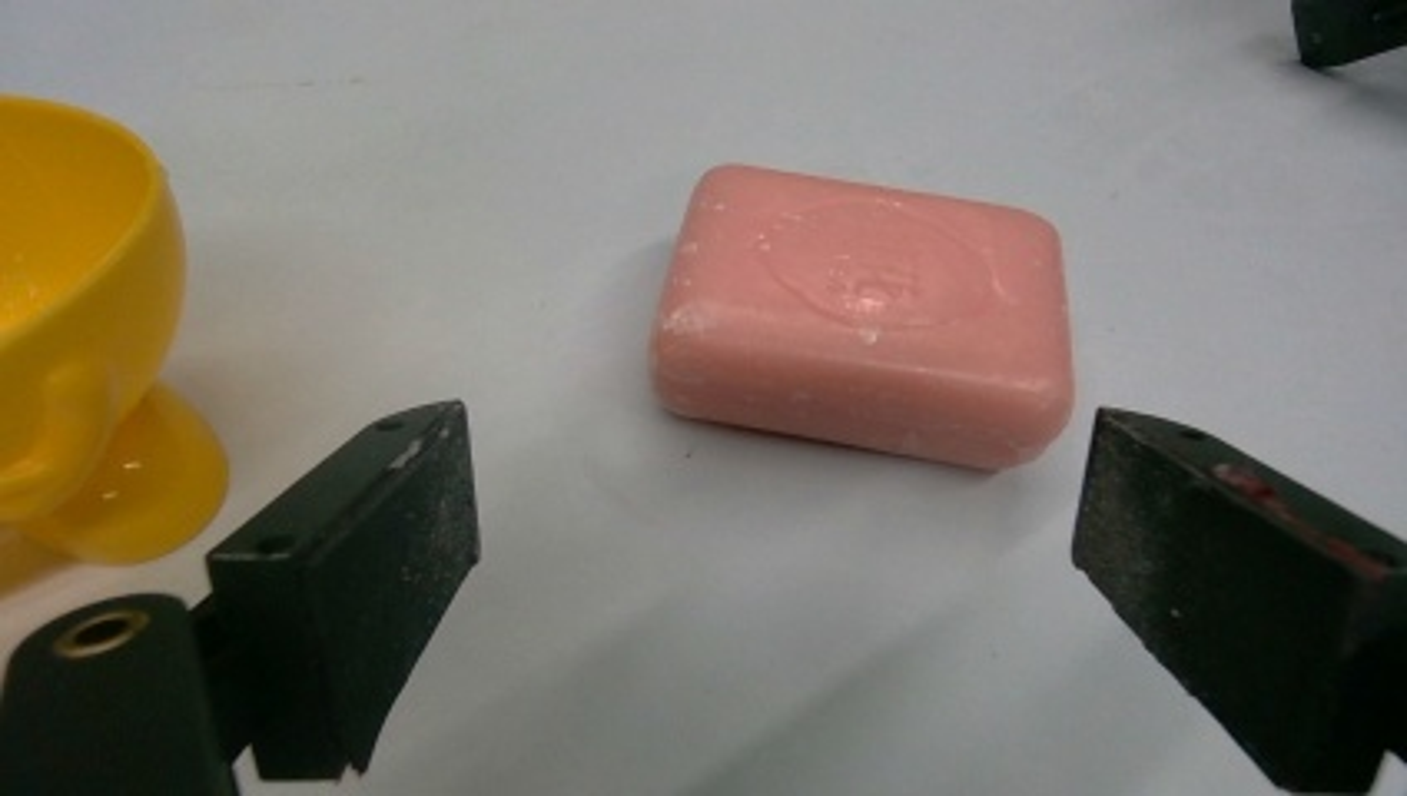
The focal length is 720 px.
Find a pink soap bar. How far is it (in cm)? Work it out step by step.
Position in the image: (861, 323)
Opposite edges: (669, 280), (1071, 352)
Size in the image = sqrt((1071 - 669)^2 + (352 - 280)^2) = 408 px
True size: about 7.4 cm
Distance = focal length * true size / size in the image = 720 * 7.4 / 408 = 13.1 cm
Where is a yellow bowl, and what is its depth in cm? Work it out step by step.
Position in the image: (101, 210)
Opposite edges: (112, 124), (112, 558)
Size in the image = 558 - 124 = 434 px
True size: about 7.2 cm
Distance = focal length * true size / size in the image = 720 * 7.2 / 434 = 11.9 cm
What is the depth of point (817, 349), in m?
0.12
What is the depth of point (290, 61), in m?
0.21
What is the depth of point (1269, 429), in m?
0.15
